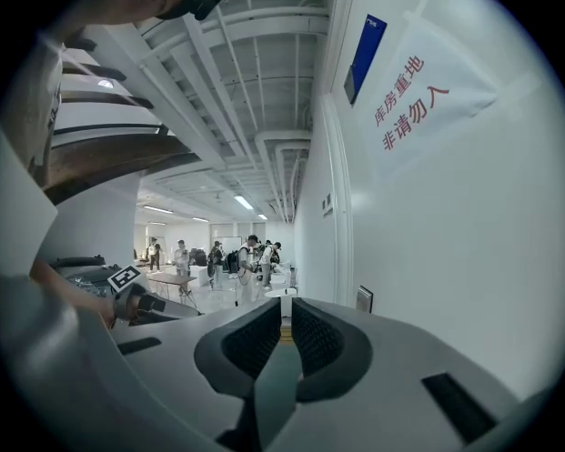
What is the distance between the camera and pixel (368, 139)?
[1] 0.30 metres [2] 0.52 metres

1

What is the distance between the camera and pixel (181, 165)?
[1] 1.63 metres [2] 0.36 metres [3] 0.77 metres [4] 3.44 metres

1

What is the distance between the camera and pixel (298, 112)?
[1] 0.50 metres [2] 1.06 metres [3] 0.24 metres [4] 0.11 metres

2

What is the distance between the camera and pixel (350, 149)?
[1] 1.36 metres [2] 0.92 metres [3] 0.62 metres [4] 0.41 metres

4

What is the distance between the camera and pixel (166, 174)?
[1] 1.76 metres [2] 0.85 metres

1

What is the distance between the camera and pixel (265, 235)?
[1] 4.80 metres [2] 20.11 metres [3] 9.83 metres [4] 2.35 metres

1

